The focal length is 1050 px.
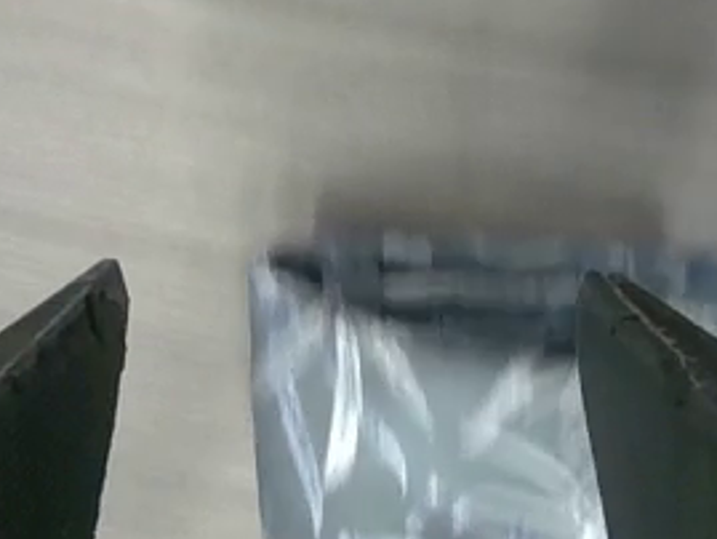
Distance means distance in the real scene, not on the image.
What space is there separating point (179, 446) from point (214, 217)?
0.215 ft

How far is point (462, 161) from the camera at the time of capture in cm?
23.3

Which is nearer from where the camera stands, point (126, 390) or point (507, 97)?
point (507, 97)

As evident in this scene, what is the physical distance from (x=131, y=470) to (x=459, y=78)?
0.139 metres

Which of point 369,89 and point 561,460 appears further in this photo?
point 369,89

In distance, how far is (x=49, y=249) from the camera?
265mm

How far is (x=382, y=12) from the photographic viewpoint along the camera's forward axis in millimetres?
224

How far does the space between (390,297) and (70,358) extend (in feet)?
0.436

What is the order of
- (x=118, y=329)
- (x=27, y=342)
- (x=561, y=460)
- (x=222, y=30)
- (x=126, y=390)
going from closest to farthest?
(x=27, y=342), (x=118, y=329), (x=561, y=460), (x=222, y=30), (x=126, y=390)

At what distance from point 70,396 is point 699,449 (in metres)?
0.067

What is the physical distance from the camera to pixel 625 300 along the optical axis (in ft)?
0.421

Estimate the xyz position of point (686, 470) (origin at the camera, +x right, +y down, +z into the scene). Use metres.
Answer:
(0.032, 0.019, 0.102)

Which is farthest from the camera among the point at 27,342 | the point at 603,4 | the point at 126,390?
the point at 126,390

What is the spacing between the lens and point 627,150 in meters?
0.224

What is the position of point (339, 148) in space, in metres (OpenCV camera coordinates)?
(-0.004, -0.028, 0.238)

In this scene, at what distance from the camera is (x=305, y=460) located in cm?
21.1

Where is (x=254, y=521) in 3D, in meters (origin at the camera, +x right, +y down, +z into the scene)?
(-0.027, 0.066, 0.284)

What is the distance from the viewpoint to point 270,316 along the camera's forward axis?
217mm

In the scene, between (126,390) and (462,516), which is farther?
(126,390)

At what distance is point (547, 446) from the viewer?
19.2 cm

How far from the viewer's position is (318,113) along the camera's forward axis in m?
0.236

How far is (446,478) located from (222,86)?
101 mm

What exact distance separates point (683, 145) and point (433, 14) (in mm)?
61
